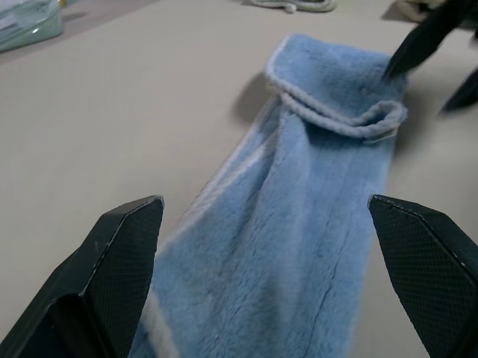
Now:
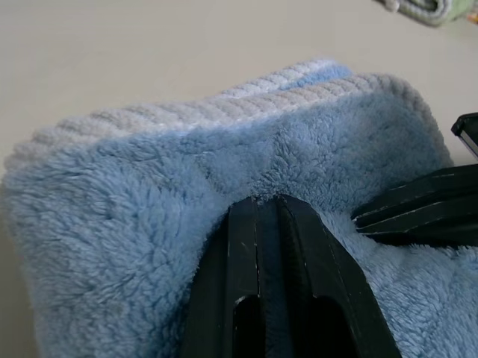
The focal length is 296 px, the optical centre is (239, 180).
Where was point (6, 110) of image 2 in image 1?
[52, 207]
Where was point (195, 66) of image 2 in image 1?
[151, 130]
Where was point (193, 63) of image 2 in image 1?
[149, 128]
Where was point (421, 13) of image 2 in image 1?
[315, 5]
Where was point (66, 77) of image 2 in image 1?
[75, 173]
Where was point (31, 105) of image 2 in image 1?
[64, 198]
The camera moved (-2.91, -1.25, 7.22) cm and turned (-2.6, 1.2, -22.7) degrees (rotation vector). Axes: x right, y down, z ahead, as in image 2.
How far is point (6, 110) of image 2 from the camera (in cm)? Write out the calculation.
In image 1: (52, 207)
Lens distortion: too large to triangulate
Depth ≈ 11.6 cm
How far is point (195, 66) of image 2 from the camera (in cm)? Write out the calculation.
In image 1: (151, 130)
Lens distortion: small
With the camera's turn undone = (151, 130) rotated by (2.6, -1.2, 22.7) degrees = (173, 84)
Parallax in x = 173 - 195 = -22 px
Pixels from centre = 173 - 239 = -66 px
Depth = (focal length * move right - pixels from centre * move ahead) / parallax = (296 * (-2.91) - (-66) * 7.22) / (-22) = (-861.36 - (-476.52)) / (-22) = -384.84 / (-22) = 17.5 cm
